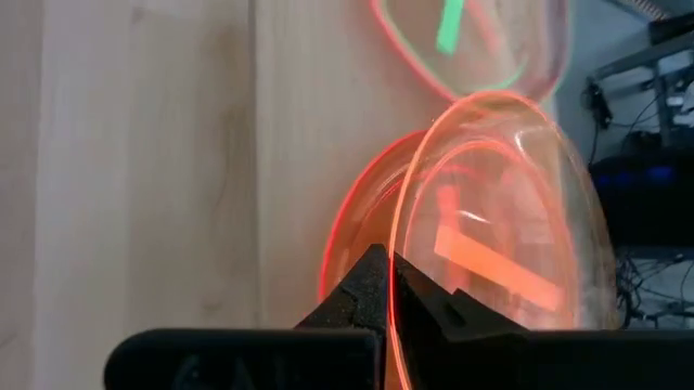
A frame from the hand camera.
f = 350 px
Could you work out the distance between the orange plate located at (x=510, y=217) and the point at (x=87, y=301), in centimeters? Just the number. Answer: 25.1
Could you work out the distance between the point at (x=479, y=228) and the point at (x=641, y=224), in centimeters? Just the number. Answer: 230.1
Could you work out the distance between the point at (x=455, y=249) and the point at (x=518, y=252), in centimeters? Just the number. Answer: 3.8
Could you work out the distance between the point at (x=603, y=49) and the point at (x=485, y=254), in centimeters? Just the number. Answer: 283.4
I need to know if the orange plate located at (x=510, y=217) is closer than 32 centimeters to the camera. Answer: Yes
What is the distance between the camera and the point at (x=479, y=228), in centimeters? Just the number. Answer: 15.2
